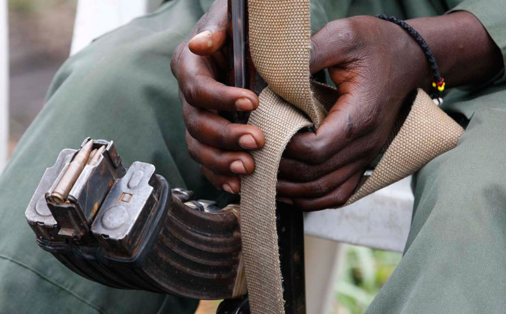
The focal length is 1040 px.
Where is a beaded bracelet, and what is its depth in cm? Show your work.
Position in the image: (427, 53)
Edge pixels: (394, 16), (442, 102)
Apparent size = √((442 - 394)² + (102 - 16)²) = 98 px
Physical size ≈ 6.3 cm
Depth = focal length × physical size / apparent size = 1040 × 6.3 / 98 = 66.9 cm
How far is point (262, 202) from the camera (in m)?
0.614
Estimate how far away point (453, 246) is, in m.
0.548
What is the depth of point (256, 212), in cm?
61.9
